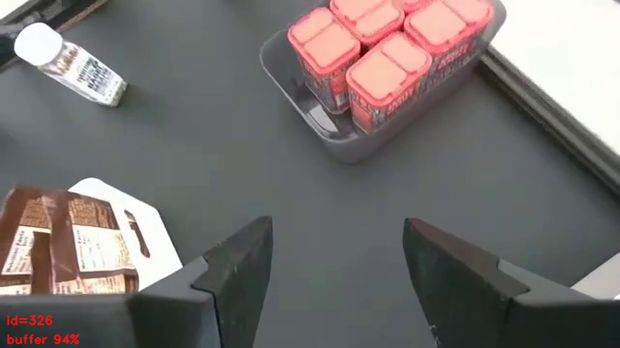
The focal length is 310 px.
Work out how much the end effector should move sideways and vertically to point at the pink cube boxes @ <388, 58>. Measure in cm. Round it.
right by 6 / up by 6
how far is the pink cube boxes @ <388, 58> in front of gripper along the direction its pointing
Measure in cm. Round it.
19
